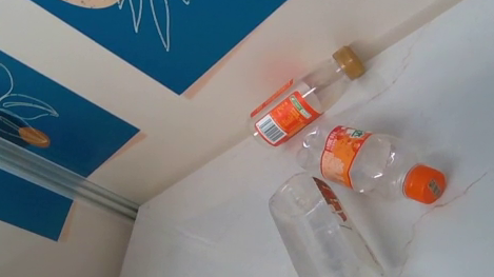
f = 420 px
Which vertical edge of the frame is not the closest one to the orange-label bottle at <346, 141>, right or left?
Answer: left
I want a half-size crop that excludes the orange-label bottle at <346, 141>. Which half do I discard, left or right?
Answer: right
If the gripper is at the image centre, which way, right or left, must it move in the image to reach the orange-cap bottle at <371, 162>?
Answer: right
